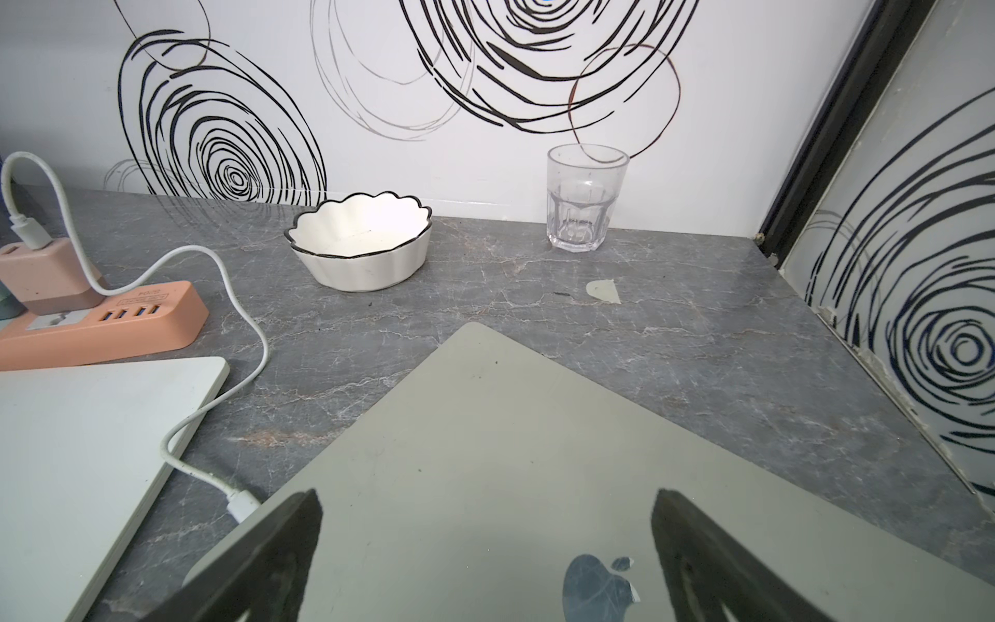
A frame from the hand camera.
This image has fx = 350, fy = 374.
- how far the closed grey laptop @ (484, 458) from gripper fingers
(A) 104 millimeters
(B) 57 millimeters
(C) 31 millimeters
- A
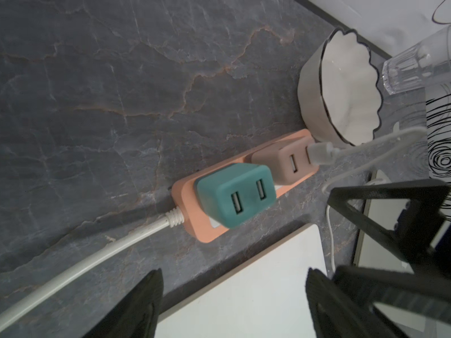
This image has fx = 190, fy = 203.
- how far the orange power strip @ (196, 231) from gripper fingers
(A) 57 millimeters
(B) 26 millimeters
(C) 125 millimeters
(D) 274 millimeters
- A
